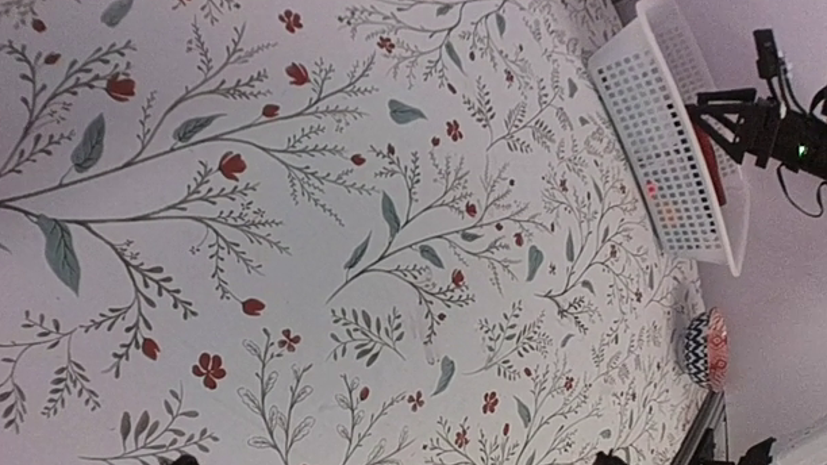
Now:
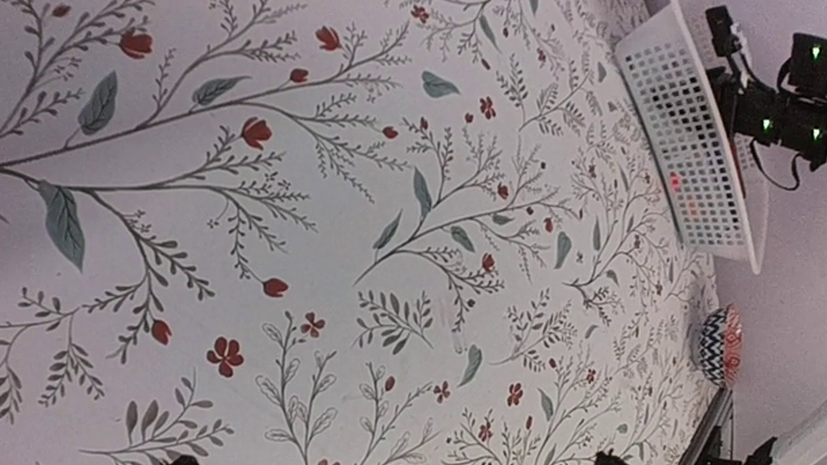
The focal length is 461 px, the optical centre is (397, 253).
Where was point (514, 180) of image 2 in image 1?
[482, 198]
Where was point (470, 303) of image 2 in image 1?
[441, 317]
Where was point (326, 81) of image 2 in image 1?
[296, 115]
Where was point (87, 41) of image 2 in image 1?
[76, 86]
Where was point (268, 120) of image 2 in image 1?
[242, 154]
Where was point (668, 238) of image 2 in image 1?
[646, 246]
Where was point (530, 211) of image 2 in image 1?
[499, 227]
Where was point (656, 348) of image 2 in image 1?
[637, 354]
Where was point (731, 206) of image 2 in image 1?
[707, 210]
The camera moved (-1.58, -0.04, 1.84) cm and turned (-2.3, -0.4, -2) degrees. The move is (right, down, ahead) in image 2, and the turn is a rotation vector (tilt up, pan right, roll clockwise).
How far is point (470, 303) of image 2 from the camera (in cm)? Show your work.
In image 1: (441, 317)
Lens distortion: small
With the camera's turn undone = (441, 317) rotated by (2.3, 0.4, 2) degrees = (442, 300)
Shift in x = 442 − 470 = -28 px
Pixels from centre = 442 − 397 = 45 px
Depth = (focal length × move right − pixels from centre × move ahead) / shift = (461 × (-1.58) − 45 × 1.84) / (-28) = (-728.38 − 82.8) / (-28) = -811.18 / (-28) = 29.0 cm
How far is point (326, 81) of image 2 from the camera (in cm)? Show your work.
In image 1: (296, 115)
Lens distortion: too large to triangulate
Depth ≈ 23.5 cm
